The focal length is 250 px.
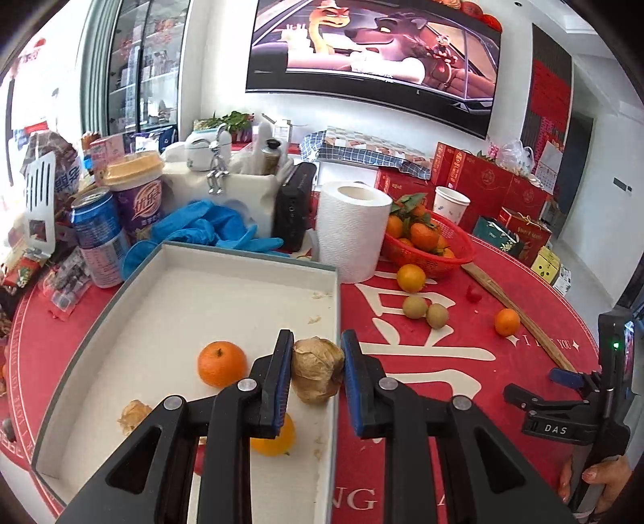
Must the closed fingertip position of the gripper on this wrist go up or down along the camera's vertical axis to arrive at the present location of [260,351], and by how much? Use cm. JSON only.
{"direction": "down", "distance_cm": 3.0}

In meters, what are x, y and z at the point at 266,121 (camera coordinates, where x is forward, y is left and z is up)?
(1.516, 0.356, 1.116)

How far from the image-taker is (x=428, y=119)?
1.444 metres

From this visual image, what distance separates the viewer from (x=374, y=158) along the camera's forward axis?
140.2cm

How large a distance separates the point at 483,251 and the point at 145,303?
56.4 cm

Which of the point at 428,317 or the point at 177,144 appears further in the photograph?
the point at 177,144

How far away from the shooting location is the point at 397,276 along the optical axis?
28.4 cm

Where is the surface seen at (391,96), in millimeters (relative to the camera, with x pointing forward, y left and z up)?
(1353, -532, 1266)

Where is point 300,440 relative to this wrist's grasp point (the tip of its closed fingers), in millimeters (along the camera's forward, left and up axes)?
(14, 11, -80)

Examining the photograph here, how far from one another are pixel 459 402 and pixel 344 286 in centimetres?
22.5

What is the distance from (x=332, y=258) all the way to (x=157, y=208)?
0.740 ft

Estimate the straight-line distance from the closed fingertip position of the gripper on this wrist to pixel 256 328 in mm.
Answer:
104

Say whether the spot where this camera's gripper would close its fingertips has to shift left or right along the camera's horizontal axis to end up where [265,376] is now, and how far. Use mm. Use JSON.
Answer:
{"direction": "left", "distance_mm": 18}

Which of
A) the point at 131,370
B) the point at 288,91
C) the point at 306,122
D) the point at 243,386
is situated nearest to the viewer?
the point at 243,386

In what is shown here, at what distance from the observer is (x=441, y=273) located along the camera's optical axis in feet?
0.987

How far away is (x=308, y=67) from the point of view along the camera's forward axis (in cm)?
128.0

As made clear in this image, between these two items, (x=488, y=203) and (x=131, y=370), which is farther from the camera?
(x=488, y=203)

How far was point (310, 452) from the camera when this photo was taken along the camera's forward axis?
13.8 centimetres

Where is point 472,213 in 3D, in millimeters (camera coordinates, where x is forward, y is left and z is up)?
(1275, -969, 383)

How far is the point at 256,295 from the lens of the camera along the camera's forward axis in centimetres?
25.2

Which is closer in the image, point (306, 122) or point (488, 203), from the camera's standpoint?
point (488, 203)

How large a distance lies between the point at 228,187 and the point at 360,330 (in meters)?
0.219

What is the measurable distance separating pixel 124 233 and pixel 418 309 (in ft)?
1.128

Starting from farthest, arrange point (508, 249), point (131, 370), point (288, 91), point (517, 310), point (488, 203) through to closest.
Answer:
point (288, 91), point (488, 203), point (508, 249), point (517, 310), point (131, 370)

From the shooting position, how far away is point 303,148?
4.876 feet

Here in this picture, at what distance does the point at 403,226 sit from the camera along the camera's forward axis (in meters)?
0.308

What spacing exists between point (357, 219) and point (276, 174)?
0.411ft
